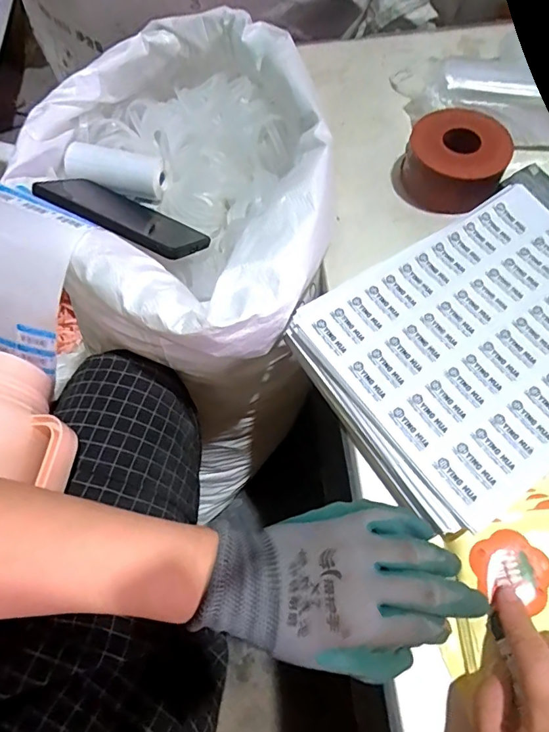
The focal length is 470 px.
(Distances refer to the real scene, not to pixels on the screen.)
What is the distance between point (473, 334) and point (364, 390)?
4.06 inches

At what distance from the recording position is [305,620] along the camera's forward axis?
0.291 metres

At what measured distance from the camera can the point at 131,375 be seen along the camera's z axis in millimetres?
469

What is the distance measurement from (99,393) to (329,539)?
0.267 metres

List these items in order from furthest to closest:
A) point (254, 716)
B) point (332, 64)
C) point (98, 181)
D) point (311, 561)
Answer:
point (254, 716)
point (332, 64)
point (98, 181)
point (311, 561)

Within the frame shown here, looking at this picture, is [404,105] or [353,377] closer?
[353,377]

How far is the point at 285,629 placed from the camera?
29.5cm

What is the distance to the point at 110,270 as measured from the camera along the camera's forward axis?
1.319 feet

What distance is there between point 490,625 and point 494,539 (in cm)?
5.7

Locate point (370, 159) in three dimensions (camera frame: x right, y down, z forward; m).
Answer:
(0.107, -0.229, 0.524)

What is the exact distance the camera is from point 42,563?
10.74 inches

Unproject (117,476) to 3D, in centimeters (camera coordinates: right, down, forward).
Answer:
(-13.9, 9.8, 41.9)

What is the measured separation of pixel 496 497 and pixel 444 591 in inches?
3.01

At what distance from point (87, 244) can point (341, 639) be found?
1.171 ft

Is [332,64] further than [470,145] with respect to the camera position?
Yes

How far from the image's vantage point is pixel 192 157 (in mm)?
526

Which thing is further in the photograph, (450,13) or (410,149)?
(450,13)

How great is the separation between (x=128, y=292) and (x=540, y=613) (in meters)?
0.385

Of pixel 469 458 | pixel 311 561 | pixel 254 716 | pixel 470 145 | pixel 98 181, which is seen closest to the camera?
pixel 311 561

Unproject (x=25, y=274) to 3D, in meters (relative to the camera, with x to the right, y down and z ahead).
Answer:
(-0.218, -0.080, 0.413)

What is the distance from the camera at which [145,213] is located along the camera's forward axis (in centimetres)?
52.7

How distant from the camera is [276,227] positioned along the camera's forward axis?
0.397 m

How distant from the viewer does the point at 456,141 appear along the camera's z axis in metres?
0.467
